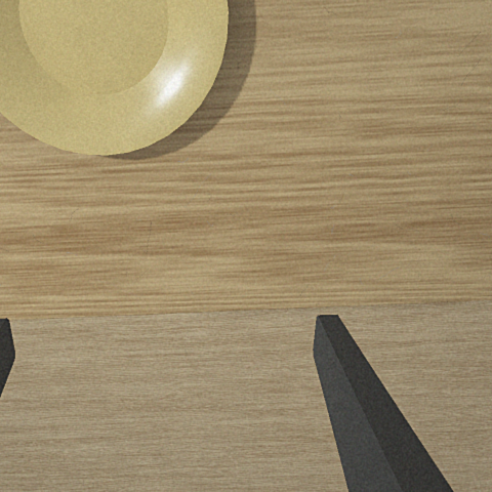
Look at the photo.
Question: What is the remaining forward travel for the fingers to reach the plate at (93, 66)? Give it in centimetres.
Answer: 20.4

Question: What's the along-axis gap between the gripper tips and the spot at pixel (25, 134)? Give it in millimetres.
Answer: 209

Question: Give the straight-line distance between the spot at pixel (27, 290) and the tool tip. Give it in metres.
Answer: 0.261

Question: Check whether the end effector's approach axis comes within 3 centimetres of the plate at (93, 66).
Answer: no

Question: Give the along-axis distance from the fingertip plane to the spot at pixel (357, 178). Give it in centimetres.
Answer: 20.4

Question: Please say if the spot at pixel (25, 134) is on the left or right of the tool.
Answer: left

